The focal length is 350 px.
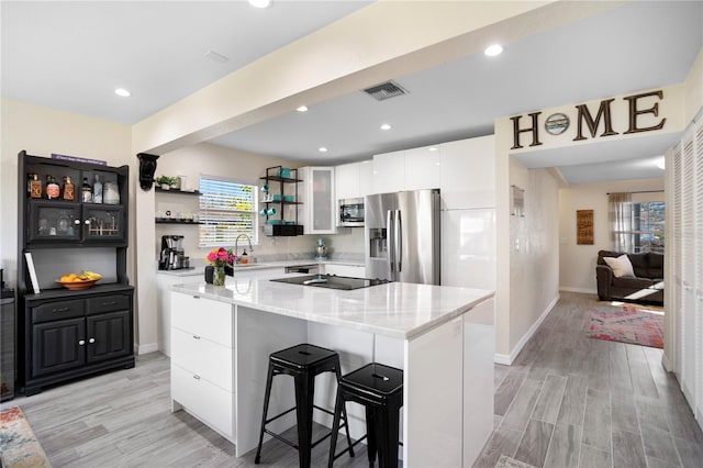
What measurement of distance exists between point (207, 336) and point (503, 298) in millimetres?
2852

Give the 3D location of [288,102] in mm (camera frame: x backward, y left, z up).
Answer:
(-2410, 431, 895)

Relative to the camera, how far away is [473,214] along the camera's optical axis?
393 cm

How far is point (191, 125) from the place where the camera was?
3.11 meters

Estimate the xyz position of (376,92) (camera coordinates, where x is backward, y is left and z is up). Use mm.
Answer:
(-2994, -209, 1196)

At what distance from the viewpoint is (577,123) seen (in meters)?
3.19

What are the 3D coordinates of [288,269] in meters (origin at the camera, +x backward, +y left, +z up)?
(-5.10, 0.91, -0.51)

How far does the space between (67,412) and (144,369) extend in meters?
0.84

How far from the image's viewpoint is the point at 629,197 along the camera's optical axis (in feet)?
24.1

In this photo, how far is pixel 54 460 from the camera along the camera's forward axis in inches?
82.5

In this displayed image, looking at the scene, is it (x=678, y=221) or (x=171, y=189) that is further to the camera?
(x=171, y=189)

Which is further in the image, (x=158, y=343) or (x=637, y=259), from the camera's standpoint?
(x=637, y=259)

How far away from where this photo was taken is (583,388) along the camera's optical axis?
3.09 meters

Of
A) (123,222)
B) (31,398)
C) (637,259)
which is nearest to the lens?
(31,398)

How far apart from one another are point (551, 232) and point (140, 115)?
6.62 meters

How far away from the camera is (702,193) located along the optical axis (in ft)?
7.79

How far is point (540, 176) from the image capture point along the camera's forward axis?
530cm

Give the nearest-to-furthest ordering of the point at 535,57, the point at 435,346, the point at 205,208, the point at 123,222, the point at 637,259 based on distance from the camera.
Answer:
the point at 435,346
the point at 535,57
the point at 123,222
the point at 205,208
the point at 637,259

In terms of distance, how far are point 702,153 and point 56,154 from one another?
5347mm

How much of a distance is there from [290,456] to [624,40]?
129 inches

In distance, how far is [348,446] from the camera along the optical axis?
2170 millimetres

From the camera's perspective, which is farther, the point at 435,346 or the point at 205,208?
the point at 205,208

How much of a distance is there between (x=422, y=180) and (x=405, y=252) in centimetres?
90
